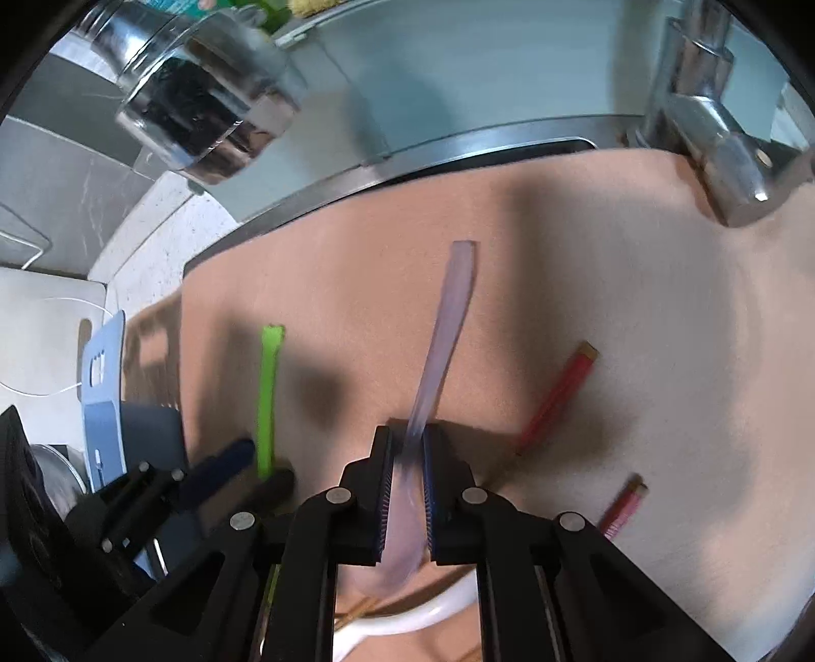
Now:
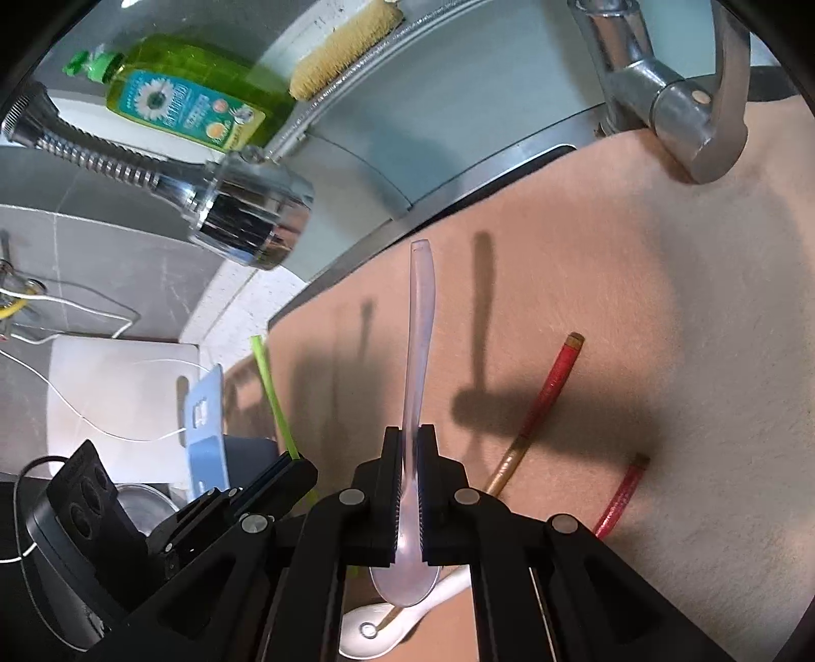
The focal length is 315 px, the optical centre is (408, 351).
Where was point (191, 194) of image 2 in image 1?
[141, 47]
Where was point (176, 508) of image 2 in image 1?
[76, 472]
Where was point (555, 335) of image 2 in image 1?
[560, 339]
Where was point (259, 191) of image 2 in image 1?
[240, 67]
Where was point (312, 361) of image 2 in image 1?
[234, 320]
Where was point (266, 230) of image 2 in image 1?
[228, 124]
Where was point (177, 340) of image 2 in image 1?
[86, 276]
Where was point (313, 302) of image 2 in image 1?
[243, 247]
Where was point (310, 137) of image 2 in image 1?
[309, 40]
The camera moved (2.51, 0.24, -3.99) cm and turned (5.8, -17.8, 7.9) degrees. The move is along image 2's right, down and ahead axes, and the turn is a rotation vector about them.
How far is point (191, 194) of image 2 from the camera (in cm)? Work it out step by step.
Same point in image 1: (141, 47)
Lens distortion: too large to triangulate
Depth by eye ≈ 9.0 cm
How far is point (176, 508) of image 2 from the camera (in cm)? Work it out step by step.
Same point in image 1: (76, 472)
Lens distortion: too large to triangulate
Depth by eye ≈ 55.5 cm
